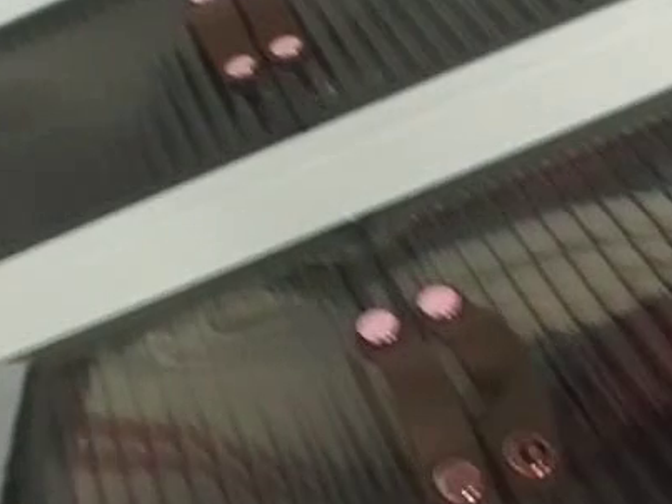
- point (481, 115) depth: 547 millimetres
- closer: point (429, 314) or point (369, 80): Point (429, 314)
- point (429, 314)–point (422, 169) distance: 80 millimetres
